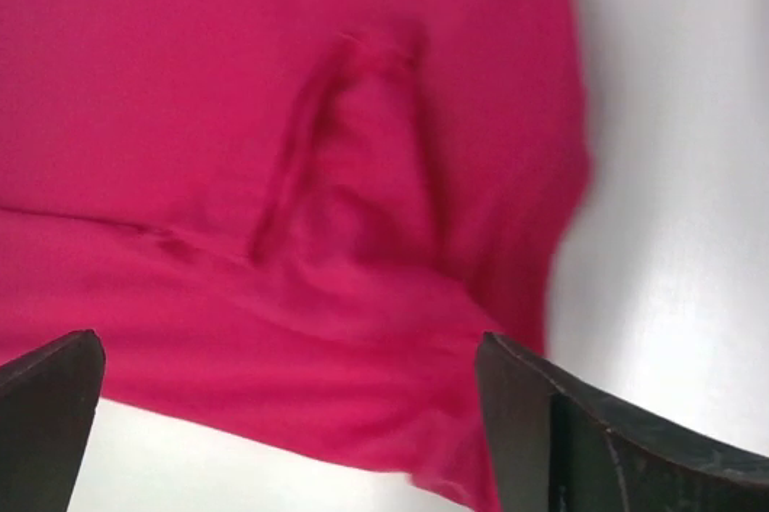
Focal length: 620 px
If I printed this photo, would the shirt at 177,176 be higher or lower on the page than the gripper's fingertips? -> higher
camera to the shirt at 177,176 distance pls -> around 35.2 cm
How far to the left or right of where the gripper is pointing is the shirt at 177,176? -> left: 6.7 cm
